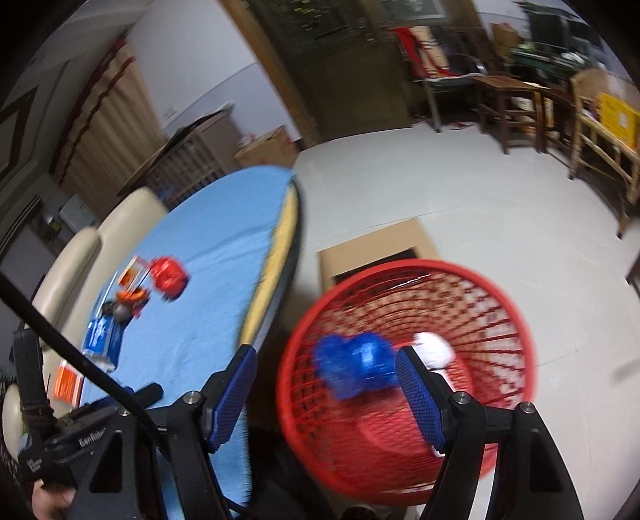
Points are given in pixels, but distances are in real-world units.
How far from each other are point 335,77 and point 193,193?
5.733 ft

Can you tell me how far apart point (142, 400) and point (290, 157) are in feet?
7.836

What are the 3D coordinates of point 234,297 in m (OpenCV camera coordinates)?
(-0.100, 0.018, 0.264)

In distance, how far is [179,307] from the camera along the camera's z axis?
0.309m

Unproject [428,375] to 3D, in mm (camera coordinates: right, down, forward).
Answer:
(42, 37, 87)

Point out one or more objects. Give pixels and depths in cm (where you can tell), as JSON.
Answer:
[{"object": "red plastic mesh basket", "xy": [516, 320]}, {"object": "crumpled blue plastic bag", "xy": [354, 370], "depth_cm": 23.0}, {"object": "white paper wad", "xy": [434, 350], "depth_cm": 27.7}]

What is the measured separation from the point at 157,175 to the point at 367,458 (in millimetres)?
2691

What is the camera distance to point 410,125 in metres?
1.834

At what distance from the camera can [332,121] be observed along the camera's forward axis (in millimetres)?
2098

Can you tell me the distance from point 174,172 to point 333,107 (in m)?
1.653

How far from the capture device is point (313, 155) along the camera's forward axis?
2.164 m

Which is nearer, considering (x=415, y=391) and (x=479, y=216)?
(x=415, y=391)

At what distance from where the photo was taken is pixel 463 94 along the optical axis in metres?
1.569

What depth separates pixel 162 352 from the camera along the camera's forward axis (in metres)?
0.265

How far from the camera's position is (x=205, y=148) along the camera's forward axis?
1.714 m

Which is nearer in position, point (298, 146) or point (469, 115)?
point (469, 115)

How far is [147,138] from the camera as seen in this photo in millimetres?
2073

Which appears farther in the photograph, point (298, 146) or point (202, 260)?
point (298, 146)
